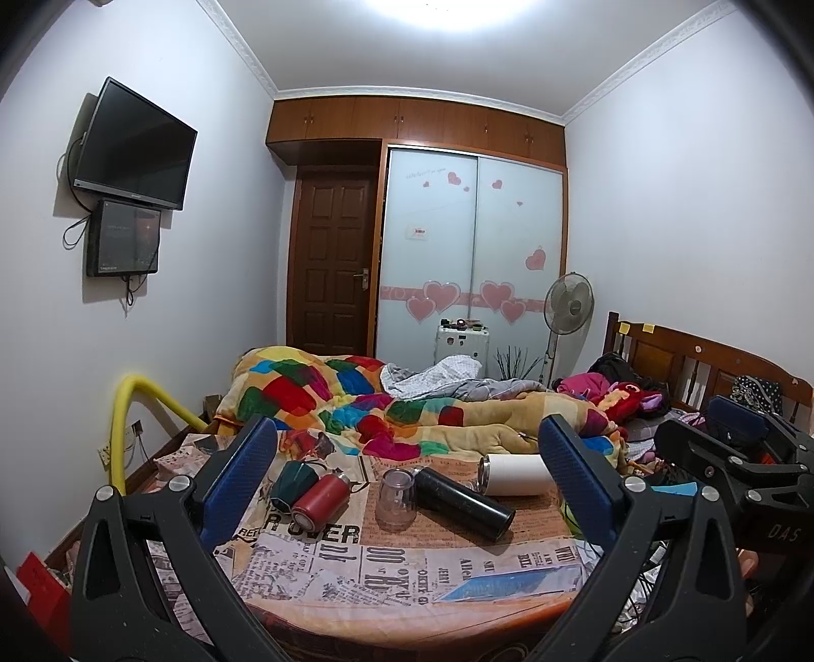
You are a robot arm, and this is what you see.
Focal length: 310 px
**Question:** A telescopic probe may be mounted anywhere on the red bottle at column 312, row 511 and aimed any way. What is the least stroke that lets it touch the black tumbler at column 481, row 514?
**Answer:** 11.8 centimeters

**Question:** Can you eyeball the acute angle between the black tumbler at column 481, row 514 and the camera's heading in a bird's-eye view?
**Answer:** 50 deg

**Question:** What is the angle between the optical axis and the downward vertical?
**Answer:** 78 deg

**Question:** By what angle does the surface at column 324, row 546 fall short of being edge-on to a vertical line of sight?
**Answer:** 90 deg

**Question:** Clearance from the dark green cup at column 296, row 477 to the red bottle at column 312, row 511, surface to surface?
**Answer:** 1.0 centimeters

